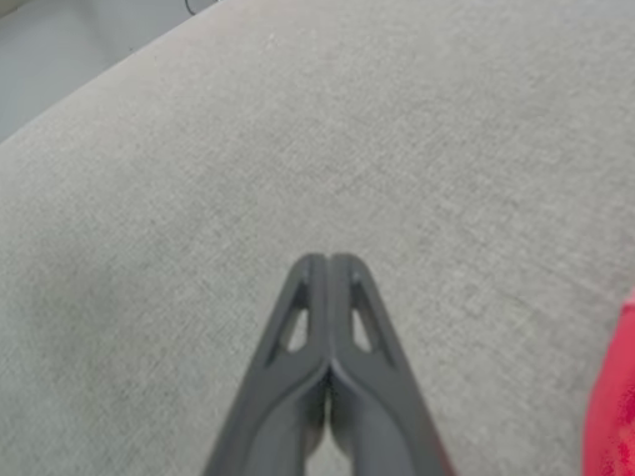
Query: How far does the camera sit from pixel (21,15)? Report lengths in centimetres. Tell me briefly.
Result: Depth: 212 cm.
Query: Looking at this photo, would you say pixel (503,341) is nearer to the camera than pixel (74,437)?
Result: Yes
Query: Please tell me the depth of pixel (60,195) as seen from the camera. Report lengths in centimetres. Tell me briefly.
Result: 31 cm.
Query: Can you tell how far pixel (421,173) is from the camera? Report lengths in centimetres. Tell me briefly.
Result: 21 cm from the camera.
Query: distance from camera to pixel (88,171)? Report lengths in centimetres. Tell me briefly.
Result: 32 cm or so.
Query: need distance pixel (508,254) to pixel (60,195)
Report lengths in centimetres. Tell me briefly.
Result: Around 23 cm, point to point.
